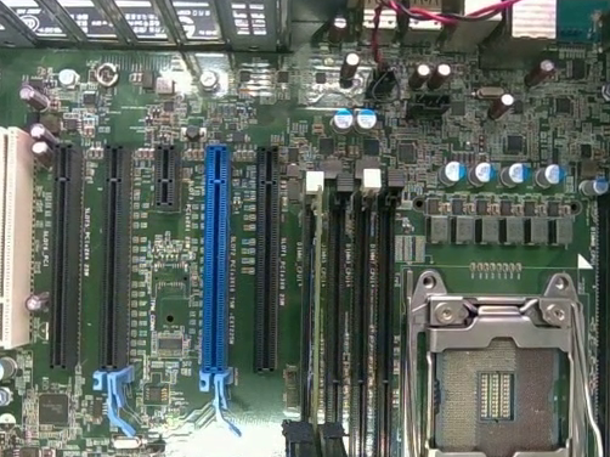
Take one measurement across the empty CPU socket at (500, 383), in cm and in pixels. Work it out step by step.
Actual span ≈ 6.6 cm
Endpoints: (429, 392), (586, 374)
Apparent span = sqrt((586 - 429)^2 + (392 - 374)^2) = 158 px
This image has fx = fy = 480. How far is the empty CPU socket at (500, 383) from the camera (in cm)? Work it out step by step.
Depth = focal length * actual span / apparent span = 480 * 6.6 / 158 = 20.1 cm
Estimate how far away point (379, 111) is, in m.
0.200
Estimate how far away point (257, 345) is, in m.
0.194
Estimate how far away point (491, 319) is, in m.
0.192
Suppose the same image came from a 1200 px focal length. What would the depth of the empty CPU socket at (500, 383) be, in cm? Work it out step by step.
Depth = focal length * actual span / apparent span = 1200 * 6.6 / 158 = 50.1 cm
